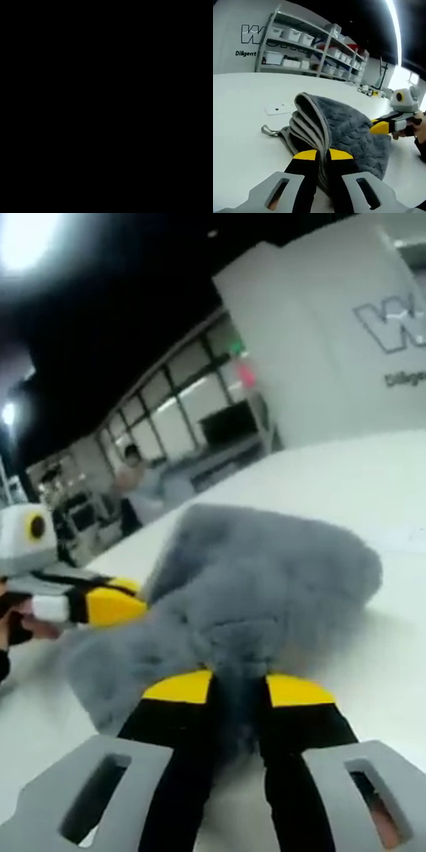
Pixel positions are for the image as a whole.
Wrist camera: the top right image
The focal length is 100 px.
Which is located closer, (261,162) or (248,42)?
(261,162)

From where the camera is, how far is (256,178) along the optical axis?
0.087m

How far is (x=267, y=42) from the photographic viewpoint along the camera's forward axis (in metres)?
1.686

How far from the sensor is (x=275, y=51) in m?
1.988

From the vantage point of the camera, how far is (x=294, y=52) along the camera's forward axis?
2.366 metres

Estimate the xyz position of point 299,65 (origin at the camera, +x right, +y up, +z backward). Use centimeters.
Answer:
(-52.7, 105.9, -233.7)

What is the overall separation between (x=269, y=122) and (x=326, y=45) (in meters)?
2.532

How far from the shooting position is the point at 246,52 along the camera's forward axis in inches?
59.38

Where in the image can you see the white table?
(222, 120)

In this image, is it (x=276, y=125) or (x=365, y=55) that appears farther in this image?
(x=365, y=55)

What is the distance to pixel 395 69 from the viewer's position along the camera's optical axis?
4.068m

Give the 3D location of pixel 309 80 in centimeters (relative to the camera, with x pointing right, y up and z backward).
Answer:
(-8.2, 21.7, -80.2)

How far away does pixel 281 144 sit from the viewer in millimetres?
164

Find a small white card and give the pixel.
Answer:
(278, 108)

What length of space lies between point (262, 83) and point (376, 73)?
6.028 metres

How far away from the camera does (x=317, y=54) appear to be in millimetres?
2820

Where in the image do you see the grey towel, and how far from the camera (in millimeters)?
(351,129), 145 millimeters

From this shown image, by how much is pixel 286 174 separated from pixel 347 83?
4.606 ft

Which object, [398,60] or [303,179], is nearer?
[303,179]

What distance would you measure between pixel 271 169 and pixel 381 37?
16.133 feet
